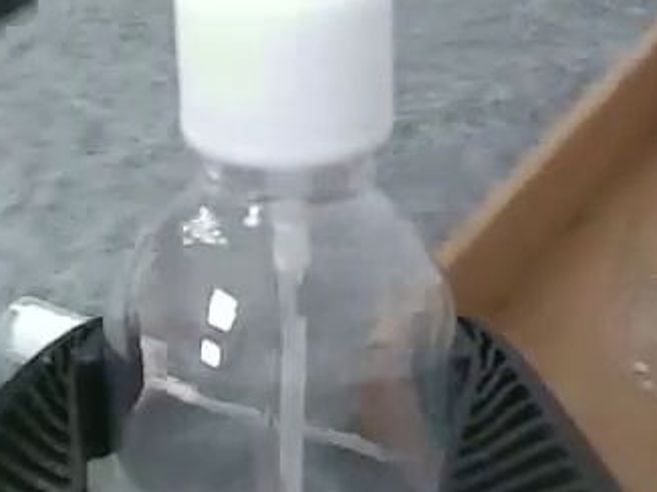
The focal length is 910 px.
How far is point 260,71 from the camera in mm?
90

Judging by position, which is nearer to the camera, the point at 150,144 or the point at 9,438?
the point at 9,438

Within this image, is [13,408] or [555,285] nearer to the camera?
[13,408]

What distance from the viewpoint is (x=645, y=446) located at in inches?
9.54

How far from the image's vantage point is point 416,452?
0.12 m

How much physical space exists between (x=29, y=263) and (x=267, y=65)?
20.1 cm

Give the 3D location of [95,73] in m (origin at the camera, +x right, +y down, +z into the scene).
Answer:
(-0.082, -0.061, 0.315)

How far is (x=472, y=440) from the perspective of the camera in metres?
0.10

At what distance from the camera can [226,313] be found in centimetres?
10.5

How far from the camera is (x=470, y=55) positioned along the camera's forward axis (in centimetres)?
32.5

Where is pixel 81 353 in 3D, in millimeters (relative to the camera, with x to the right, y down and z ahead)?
(-32, 14, 118)

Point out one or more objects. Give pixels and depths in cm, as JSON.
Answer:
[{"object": "capped bottle", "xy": [281, 257], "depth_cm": 10.3}]

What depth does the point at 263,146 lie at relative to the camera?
95mm

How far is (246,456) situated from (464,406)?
27mm

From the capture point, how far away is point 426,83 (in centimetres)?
31.7

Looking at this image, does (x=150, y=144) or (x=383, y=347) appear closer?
(x=383, y=347)
